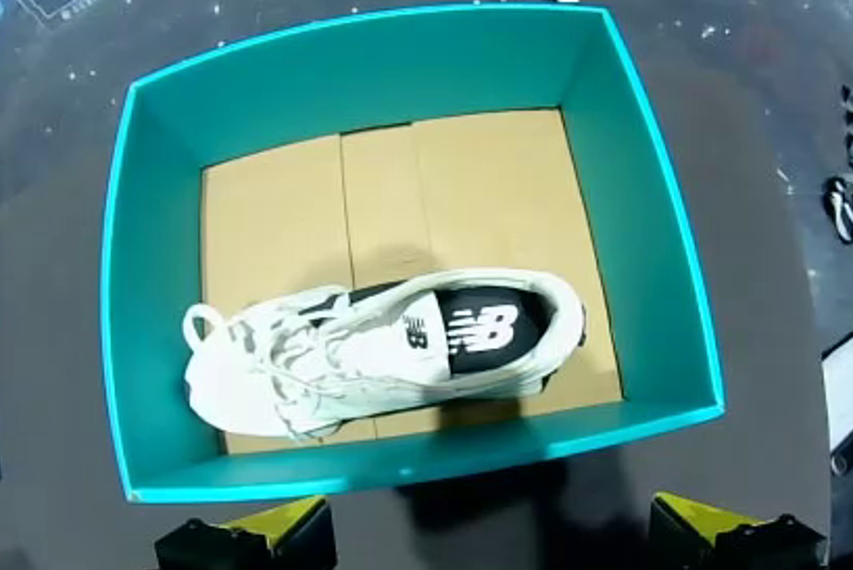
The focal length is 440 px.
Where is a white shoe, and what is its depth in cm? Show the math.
Location: (388, 341)
Opposite edges: (376, 287), (394, 411)
Size in pixels = sqrt((394 - 376)^2 + (411 - 287)^2) = 125 px
Physical size: about 7.6 cm
Depth = focal length * physical size / size in pixels = 440 * 7.6 / 125 = 26.8 cm
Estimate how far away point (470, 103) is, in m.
0.358
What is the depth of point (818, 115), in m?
1.429
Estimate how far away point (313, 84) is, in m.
0.284
